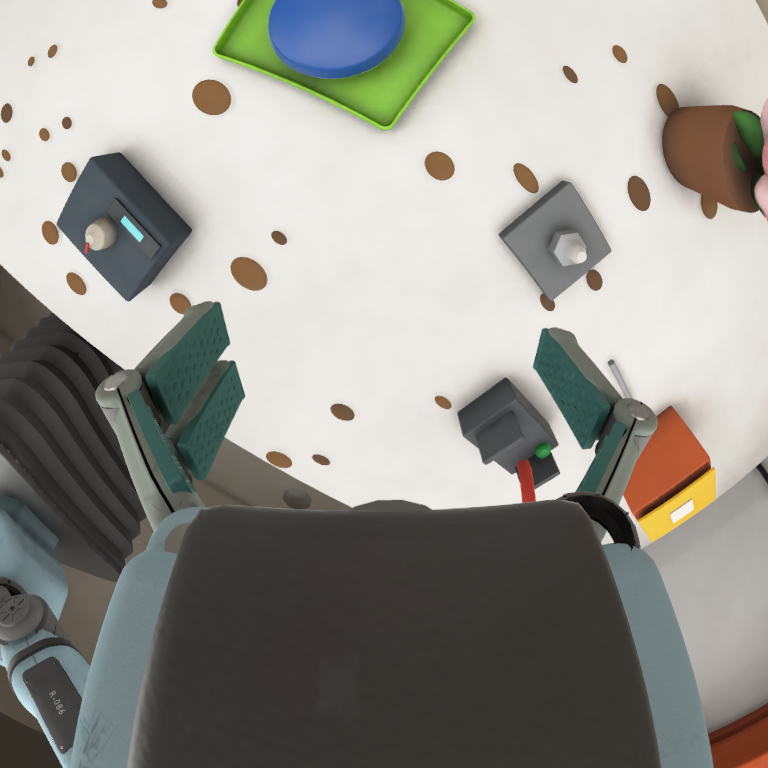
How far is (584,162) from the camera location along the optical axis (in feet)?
0.854

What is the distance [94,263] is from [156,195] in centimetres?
9.3

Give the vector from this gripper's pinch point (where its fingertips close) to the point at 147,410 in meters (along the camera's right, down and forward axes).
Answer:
(-0.055, 0.020, -0.062)

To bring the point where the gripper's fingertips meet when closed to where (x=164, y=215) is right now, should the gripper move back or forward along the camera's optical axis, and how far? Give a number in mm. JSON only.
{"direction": "forward", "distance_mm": 132}

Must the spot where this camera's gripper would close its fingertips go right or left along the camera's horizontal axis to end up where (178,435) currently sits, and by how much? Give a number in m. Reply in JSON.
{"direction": "left", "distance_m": 0.067}

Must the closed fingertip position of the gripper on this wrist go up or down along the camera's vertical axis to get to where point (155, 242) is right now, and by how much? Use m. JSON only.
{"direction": "up", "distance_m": 0.112}

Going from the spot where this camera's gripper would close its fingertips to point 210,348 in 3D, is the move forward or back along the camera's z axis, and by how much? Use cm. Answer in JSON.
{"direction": "back", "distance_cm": 1.9}

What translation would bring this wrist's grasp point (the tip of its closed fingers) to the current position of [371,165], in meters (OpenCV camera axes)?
(-0.011, -0.179, 0.141)

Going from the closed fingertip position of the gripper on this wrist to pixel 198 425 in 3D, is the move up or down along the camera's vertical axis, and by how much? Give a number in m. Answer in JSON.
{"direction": "down", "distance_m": 0.027}

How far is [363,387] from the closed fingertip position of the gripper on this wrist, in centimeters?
29.1

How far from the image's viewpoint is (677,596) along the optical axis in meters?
0.753

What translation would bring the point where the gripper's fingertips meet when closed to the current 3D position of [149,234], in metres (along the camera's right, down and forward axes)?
(-0.209, -0.119, 0.116)

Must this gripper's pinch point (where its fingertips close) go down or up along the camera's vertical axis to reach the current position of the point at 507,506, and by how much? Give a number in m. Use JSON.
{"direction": "down", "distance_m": 0.023}

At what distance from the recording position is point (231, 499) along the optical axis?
1978 millimetres

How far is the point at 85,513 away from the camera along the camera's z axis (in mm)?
394

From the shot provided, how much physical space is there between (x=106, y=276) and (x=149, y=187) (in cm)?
9.8

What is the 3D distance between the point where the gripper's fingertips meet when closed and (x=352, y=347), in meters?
0.260

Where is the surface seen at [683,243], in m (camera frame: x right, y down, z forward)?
(0.362, -0.170, 0.298)

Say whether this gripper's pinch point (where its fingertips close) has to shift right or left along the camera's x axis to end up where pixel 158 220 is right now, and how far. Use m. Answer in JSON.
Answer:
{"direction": "left", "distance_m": 0.206}

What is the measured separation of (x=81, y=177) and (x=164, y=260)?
0.129 m
